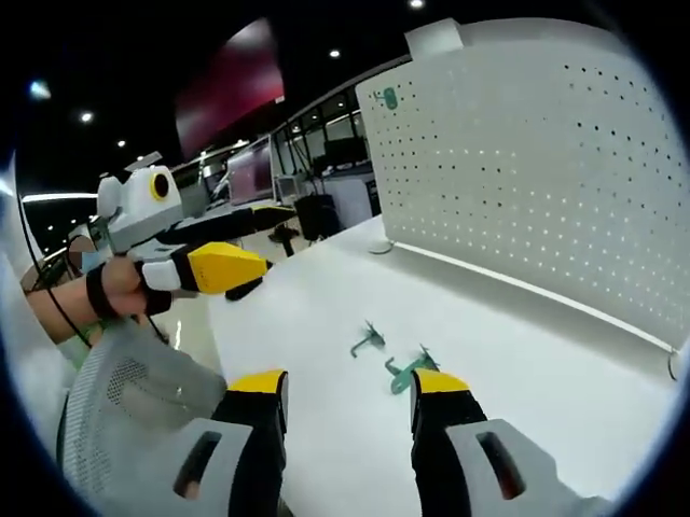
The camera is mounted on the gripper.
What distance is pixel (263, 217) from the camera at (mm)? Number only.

221

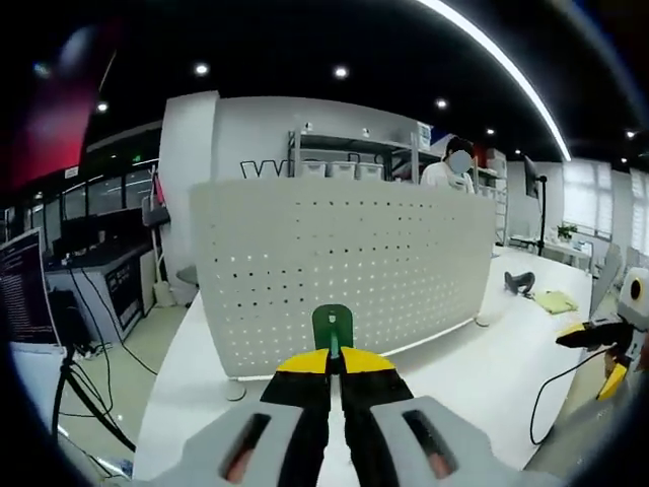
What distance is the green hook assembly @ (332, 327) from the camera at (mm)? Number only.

126

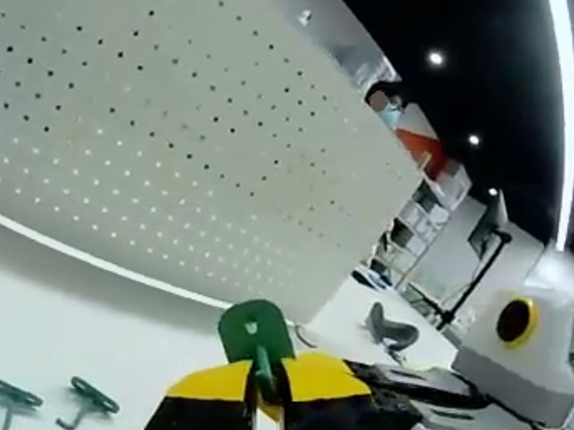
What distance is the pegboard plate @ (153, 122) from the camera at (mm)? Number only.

345

